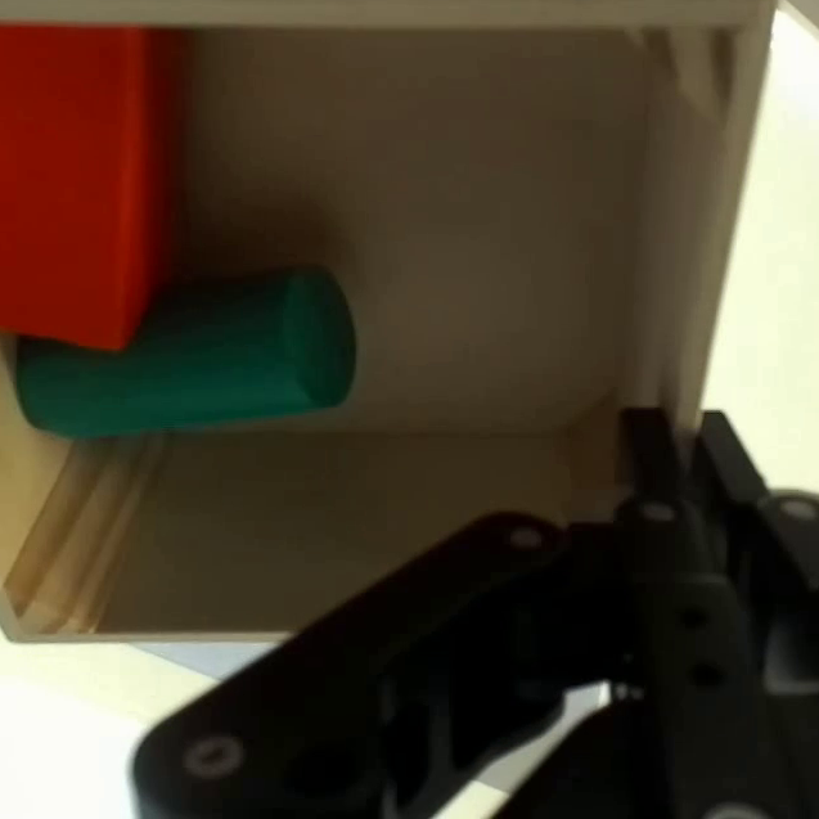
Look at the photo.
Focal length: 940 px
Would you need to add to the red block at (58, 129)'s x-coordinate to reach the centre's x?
yes
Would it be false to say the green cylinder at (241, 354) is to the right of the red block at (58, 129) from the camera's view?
no
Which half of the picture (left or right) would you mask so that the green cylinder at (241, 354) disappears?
left
